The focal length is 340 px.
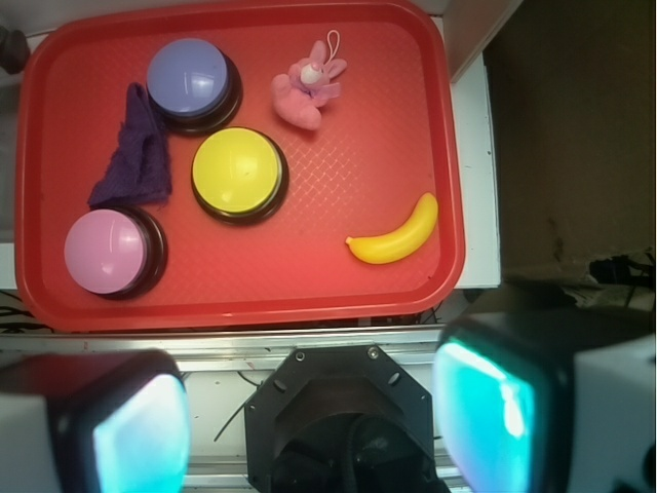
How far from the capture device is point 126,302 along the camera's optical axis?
0.993ft

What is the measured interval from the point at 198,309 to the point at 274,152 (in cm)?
15.2

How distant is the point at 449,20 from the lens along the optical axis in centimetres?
31.8

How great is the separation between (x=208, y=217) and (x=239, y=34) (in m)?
0.19

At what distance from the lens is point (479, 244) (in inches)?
12.57

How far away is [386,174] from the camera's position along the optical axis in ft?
1.04

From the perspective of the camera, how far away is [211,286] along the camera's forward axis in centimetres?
30.7

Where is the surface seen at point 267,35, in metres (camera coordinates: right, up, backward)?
(-0.044, 0.214, -0.325)

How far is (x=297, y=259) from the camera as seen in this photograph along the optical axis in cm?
31.0

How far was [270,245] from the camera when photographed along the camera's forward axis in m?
0.31

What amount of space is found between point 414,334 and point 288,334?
112 millimetres

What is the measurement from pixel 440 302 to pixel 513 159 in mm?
157

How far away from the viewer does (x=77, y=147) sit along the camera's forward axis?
0.31 metres

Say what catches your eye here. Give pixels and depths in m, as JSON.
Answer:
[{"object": "pink plush bunny", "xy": [308, 90], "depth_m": 0.293}, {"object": "red tray", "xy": [390, 123], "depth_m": 0.322}, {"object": "blue-topped button", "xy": [188, 78], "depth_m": 0.286}, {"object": "purple knitted cloth", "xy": [136, 157], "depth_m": 0.291}, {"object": "yellow button", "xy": [239, 173], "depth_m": 0.279}, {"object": "pink-topped button", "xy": [108, 251], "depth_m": 0.276}]

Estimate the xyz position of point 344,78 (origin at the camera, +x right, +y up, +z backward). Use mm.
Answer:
(31, 168, -324)
